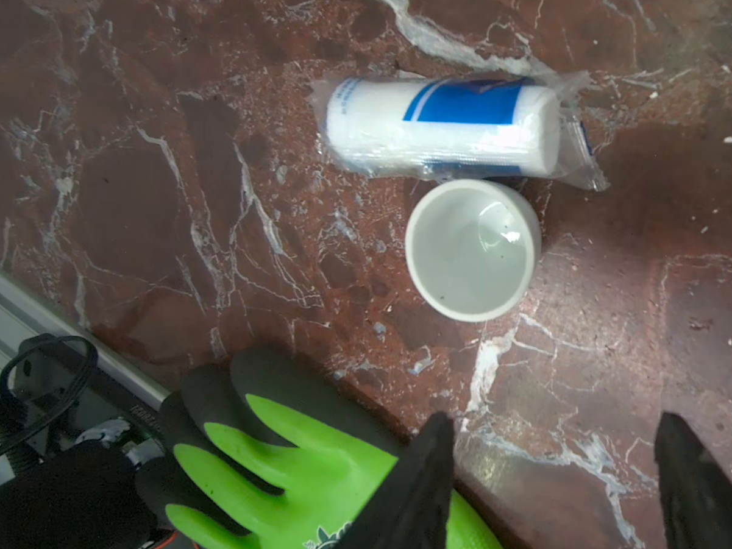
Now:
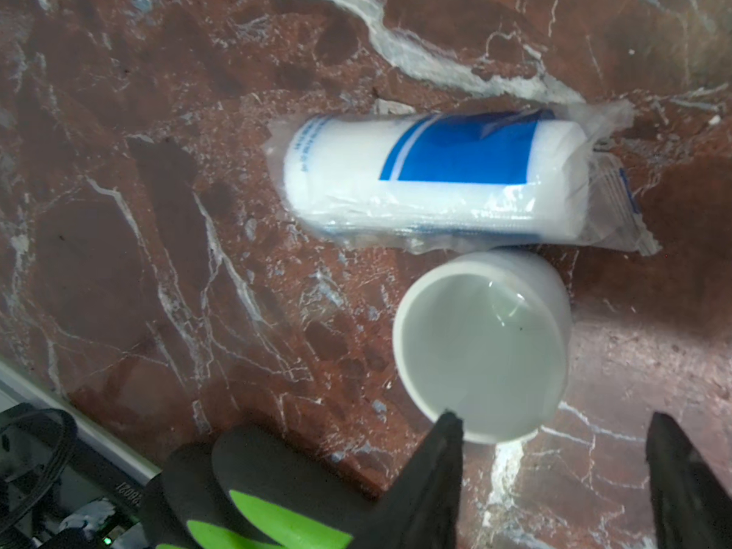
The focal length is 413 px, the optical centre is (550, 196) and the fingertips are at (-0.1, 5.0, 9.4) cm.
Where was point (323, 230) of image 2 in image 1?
[353, 161]
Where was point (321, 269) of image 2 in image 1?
[339, 209]
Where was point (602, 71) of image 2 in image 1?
[573, 55]
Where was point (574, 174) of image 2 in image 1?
[548, 121]
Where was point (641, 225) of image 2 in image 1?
[596, 166]
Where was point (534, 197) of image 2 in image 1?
[518, 135]
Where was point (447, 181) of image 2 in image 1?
[454, 122]
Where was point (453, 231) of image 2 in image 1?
[455, 163]
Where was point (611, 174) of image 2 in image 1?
[575, 126]
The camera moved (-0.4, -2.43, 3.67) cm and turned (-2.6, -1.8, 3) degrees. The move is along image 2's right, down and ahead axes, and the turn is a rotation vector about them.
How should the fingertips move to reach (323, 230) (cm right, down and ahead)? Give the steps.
In image 1: (353, 161)
Lens distortion: small
With the camera's turn undone = (353, 161) rotated by (2.6, 1.8, -3) degrees = (366, 153)
Parallax in y = 153 - 230 = -77 px
Pixels from centre = 153 - 196 = -43 px
Depth = (focal length * move down - pixels from centre * move ahead) / parallax = (413 * (-2.43) - (-43) * 3.67) / (-77) = (-1003.59 - (-157.81)) / (-77) = -845.78 / (-77) = 11.0 cm
Right of the camera = (x - centre x) * depth / focal length = (323 - 550) * 11.0 / 413 = -6.0 cm
Down from the camera = (y - centre y) * depth / focal length = (230 - 196) * 11.0 / 413 = 0.9 cm
From the fingertips = (right, down, depth) - fingertips = (-6.0, 0.9, 11.0) - (-0.1, 5.0, 9.4) = (-5.9, -4.1, 1.6) cm
Would the fingertips close on that exact spot? no
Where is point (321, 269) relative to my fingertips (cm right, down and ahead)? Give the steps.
In image 1: (339, 209)
Lens distortion: small
With the camera's turn undone = (339, 209) rotated by (2.6, 1.8, -3) degrees = (356, 201)
Parallax in y = 201 - 269 = -68 px
Pixels from centre = 201 - 196 = 5 px
Depth = (focal length * move down - pixels from centre * move ahead) / parallax = (413 * (-2.43) - 5 * 3.67) / (-68) = (-1003.59 - 18.35) / (-68) = -1021.94 / (-68) = 15.0 cm
Right of the camera: about -8.3 cm
Down from the camera: about 2.5 cm
From the fingertips = (right, down, depth) - fingertips = (-8.3, 2.5, 15.0) - (-0.1, 5.0, 9.4) = (-8.2, -2.5, 5.6) cm
Would the fingertips close on that exact spot? no
